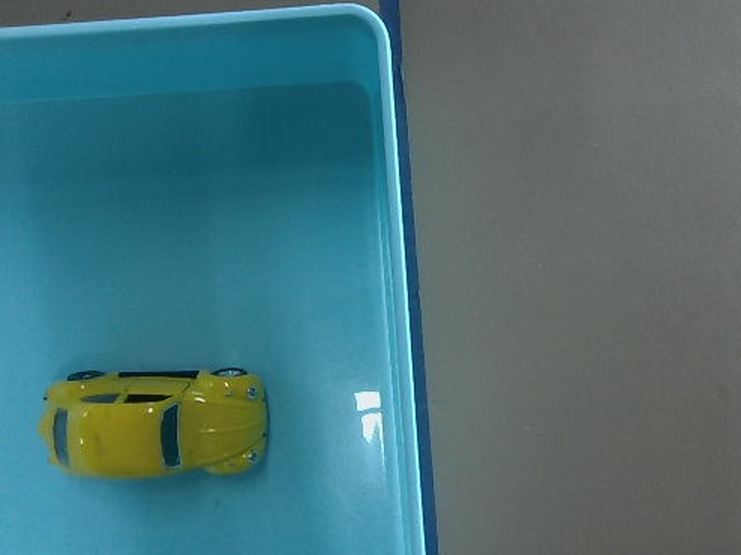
Q1. the yellow beetle toy car how wide
Use a full sentence.
A1. The estimated width of the yellow beetle toy car is 5.0cm.

Q2. In the real world, how long is the yellow beetle toy car? Use a full sentence.
A2. The longest side of the yellow beetle toy car is approximately 10.4cm.

Q3. What distance separates the yellow beetle toy car from the camera? Use a full sentence.
A3. Measured from the camera, the yellow beetle toy car is 31.4cm away.

